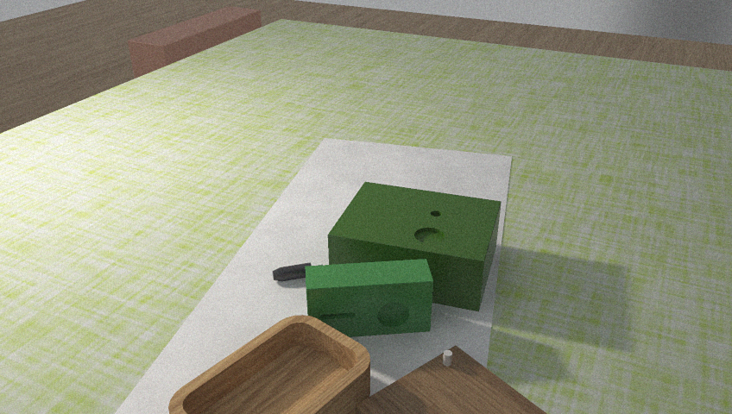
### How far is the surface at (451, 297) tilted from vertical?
0 deg

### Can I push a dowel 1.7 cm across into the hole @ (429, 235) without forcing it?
Yes

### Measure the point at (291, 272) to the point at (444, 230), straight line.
13.3 cm

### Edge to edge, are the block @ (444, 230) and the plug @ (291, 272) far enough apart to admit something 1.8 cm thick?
No

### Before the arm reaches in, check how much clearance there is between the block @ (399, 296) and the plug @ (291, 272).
4.7 cm

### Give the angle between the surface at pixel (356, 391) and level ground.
90 deg

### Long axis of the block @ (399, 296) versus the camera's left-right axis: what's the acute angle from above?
6 deg

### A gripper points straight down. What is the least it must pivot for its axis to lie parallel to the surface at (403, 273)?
90 deg

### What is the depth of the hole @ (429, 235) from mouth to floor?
0.4 cm

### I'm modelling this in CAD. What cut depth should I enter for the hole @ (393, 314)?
0.6 cm

